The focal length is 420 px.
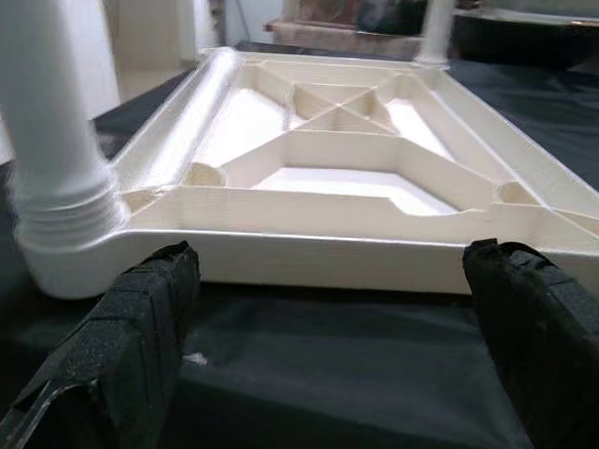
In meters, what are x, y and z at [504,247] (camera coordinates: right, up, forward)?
(0.045, -0.005, 0.091)

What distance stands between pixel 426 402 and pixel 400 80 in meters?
0.468

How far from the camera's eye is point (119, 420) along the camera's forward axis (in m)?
0.063

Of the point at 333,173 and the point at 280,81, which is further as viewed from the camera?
the point at 280,81

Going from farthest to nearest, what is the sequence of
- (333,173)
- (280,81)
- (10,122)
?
(280,81) → (333,173) → (10,122)

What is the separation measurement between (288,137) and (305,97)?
0.120m

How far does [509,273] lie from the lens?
82mm

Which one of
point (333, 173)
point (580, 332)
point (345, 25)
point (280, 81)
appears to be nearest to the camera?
point (580, 332)

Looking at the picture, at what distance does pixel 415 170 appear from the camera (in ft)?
1.121

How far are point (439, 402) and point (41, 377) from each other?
0.178 metres

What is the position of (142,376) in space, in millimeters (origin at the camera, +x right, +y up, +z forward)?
(-26, -25, 69)

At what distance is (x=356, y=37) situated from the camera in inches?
44.48

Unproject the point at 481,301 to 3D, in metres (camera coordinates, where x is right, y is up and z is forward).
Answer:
(0.041, -0.017, 0.094)

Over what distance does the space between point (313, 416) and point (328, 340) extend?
0.134ft

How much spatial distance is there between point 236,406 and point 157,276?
0.445 ft

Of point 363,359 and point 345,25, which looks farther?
point 345,25

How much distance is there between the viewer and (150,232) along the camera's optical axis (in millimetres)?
222

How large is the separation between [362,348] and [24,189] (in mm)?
183

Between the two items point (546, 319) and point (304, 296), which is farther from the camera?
point (304, 296)

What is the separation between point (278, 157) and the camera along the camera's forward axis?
1.147ft

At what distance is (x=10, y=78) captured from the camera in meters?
0.173

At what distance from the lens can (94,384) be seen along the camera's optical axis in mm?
59

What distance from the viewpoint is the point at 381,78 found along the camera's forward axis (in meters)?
0.582
